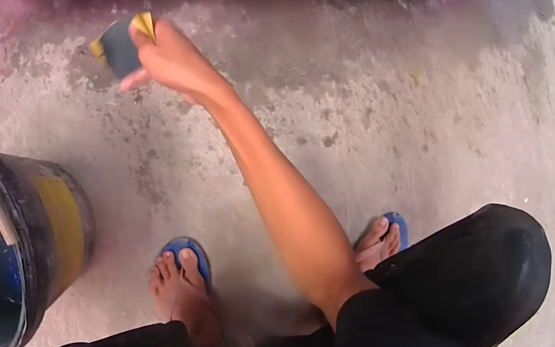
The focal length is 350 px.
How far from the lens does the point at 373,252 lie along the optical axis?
63.7cm

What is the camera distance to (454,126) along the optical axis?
0.724 metres

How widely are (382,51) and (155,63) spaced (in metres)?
0.529

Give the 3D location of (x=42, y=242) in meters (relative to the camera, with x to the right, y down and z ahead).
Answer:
(-0.257, 0.082, 0.314)

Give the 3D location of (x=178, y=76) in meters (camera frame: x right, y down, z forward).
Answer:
(-0.095, -0.096, 0.321)

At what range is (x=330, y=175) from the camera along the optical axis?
664mm

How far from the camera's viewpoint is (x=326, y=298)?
0.369m

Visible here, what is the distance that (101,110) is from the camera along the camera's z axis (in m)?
0.578

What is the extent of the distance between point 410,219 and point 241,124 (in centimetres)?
51.1

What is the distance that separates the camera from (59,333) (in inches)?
22.35

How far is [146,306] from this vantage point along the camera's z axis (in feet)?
1.980

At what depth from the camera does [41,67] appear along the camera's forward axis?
550 mm

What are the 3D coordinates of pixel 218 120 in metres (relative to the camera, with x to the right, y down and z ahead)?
(-0.058, -0.053, 0.338)

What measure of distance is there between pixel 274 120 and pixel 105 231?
0.386 m

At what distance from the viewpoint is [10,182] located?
287 mm

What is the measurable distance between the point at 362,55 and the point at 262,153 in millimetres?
443

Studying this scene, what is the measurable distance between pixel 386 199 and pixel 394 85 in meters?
0.234
